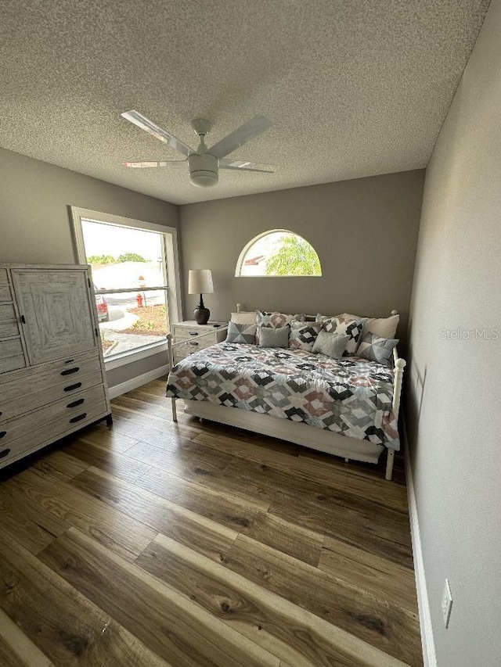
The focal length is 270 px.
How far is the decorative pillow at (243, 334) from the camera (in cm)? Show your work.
Opposite edges: (227, 332), (256, 332)
Physical size ≈ 36.6 cm
Size in the image = 256 - 227 = 29 px
Depth = focal length · physical size / size in the image = 270 · 36.6 / 29 = 340.8 cm
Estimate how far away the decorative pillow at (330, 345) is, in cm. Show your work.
Opposite edges: (315, 339), (346, 348)
Physical size ≈ 32.6 cm
Size in the image = √((346 - 315)² + (348 - 339)²) = 32 px
Depth = focal length · physical size / size in the image = 270 · 32.6 / 32 = 275.1 cm
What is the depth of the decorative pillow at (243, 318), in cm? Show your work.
Opposite edges: (230, 317), (256, 318)
Physical size ≈ 34.5 cm
Size in the image = √((256 - 230)² + (318 - 317)²) = 26 px
Depth = focal length · physical size / size in the image = 270 · 34.5 / 26 = 358.3 cm
